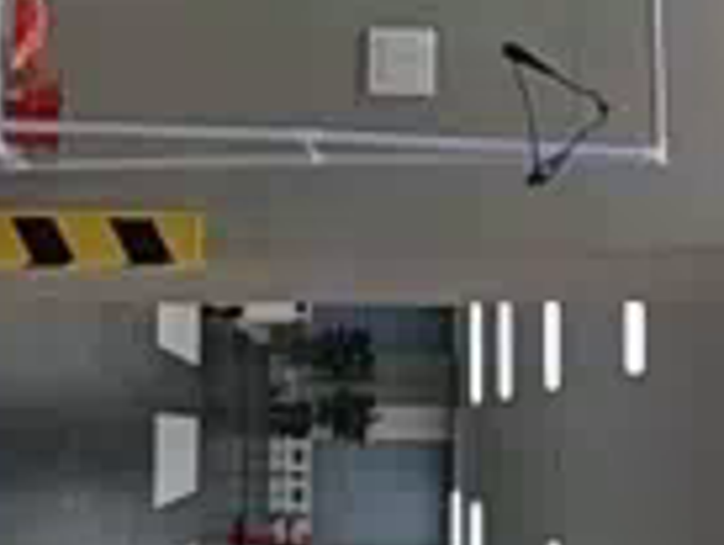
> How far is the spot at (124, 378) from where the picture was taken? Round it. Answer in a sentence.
The depth is 5.7 m.
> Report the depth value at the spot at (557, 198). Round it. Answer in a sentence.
The camera is 2.1 m from the spot at (557, 198).
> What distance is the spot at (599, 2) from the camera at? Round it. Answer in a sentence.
That's 2.2 m.
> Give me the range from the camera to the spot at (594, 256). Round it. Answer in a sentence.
That's 2.2 m.
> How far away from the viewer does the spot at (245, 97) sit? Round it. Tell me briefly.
Around 2.1 m.
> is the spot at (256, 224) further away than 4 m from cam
no
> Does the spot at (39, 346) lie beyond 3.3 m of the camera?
yes
